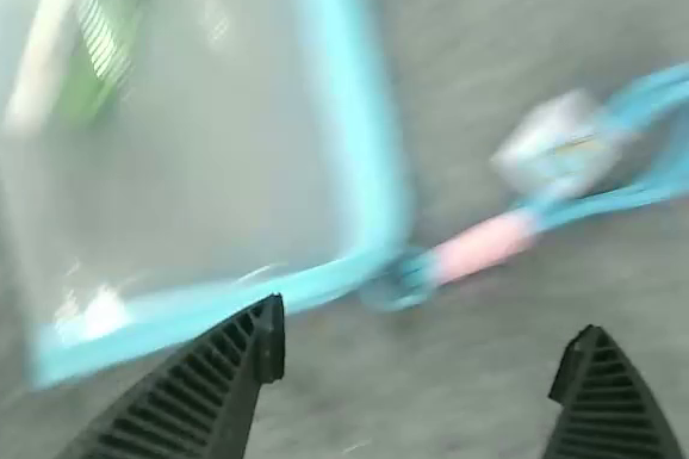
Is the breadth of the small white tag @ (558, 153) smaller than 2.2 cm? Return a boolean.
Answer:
false
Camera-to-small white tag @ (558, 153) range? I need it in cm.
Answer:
20.6 cm
